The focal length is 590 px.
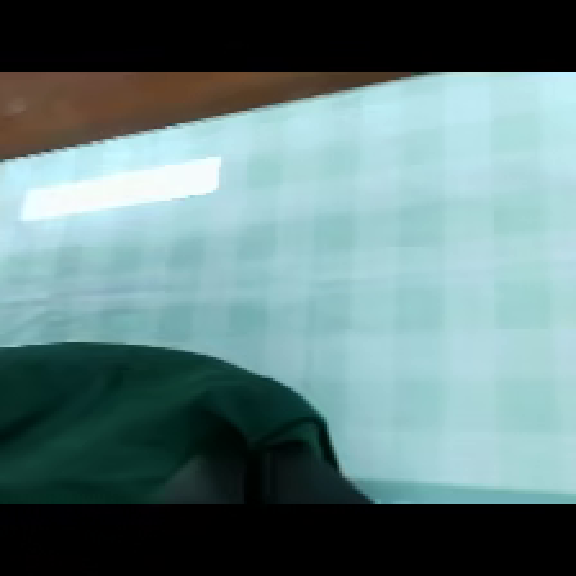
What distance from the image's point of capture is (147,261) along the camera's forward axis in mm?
623

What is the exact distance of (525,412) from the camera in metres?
0.43

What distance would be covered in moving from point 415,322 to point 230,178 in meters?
0.25

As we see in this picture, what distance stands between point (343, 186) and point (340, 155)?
0.04 m

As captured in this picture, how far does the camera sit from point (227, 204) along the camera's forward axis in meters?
0.61

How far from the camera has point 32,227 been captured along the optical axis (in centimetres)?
71.5

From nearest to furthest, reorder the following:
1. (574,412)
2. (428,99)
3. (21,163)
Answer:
(574,412) < (428,99) < (21,163)

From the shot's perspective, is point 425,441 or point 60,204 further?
point 60,204

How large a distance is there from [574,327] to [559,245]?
6.9 centimetres

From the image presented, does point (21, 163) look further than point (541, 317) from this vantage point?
Yes

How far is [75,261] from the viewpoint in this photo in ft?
2.18

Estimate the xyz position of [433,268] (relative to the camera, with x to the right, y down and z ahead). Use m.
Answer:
(0.154, -0.043, 0.495)

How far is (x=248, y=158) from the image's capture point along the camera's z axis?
0.62 m

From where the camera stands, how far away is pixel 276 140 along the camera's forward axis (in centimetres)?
61.2

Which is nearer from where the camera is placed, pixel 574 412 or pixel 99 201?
pixel 574 412

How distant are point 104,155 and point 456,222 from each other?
0.42 m

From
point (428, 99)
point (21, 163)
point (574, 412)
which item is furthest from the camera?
point (21, 163)

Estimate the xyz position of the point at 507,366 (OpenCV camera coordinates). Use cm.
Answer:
(19.5, 3.5, 44.6)

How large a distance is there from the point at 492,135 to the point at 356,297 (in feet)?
0.61

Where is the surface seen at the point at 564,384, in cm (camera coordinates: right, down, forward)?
(22.7, 4.6, 42.7)

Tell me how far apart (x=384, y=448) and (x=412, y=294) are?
0.13m

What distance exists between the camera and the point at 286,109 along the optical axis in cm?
62.1

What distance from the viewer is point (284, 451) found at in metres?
0.16
